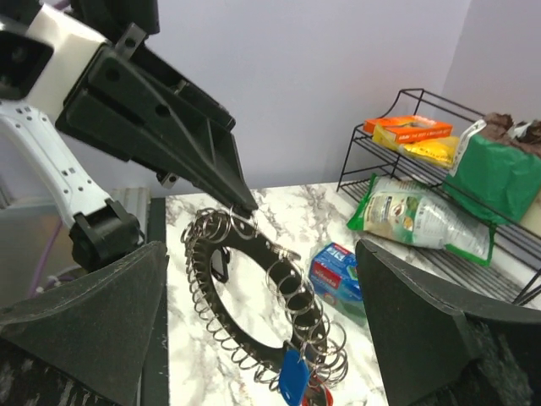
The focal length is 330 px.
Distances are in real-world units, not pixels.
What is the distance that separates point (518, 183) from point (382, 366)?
0.51 meters

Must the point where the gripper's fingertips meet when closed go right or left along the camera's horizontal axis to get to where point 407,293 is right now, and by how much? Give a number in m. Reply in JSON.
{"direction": "right", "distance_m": 0.043}

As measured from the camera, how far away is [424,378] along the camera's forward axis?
0.08 metres

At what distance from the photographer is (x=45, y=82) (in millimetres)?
192

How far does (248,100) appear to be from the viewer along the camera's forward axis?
0.73 m

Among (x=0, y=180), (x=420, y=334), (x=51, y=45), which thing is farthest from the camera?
(x=0, y=180)

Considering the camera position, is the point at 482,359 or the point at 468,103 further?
the point at 468,103

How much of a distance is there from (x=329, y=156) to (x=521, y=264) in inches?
18.83

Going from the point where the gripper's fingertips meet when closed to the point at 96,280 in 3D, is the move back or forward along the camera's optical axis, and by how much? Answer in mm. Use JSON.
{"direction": "back", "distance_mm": 51}

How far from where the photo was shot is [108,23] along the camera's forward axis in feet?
0.78

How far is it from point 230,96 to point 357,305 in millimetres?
491

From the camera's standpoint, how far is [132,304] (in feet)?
0.37

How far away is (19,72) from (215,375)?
404 millimetres

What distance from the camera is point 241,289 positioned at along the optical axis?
22.19 inches

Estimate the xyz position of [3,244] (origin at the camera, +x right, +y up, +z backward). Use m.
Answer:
(-0.497, -0.074, -0.605)

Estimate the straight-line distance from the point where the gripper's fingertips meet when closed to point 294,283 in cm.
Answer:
5.3

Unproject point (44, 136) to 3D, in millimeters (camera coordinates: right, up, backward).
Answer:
(-318, 95, -456)

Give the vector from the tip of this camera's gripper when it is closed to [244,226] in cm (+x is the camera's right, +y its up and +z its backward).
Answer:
(-1.1, 0.7, -5.3)

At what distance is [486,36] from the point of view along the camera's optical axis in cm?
71.2

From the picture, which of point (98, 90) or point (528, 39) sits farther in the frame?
point (528, 39)

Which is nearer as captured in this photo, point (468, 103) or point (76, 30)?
point (76, 30)

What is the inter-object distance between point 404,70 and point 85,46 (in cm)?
76.8

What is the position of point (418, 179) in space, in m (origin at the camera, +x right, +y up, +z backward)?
(0.294, 0.050, -0.666)

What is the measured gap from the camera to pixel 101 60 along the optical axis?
182 millimetres

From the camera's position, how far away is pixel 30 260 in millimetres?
580

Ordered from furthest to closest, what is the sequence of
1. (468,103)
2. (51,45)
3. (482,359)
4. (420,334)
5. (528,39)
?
(468,103) → (528,39) → (51,45) → (420,334) → (482,359)

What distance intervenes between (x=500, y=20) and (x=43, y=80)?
835 mm
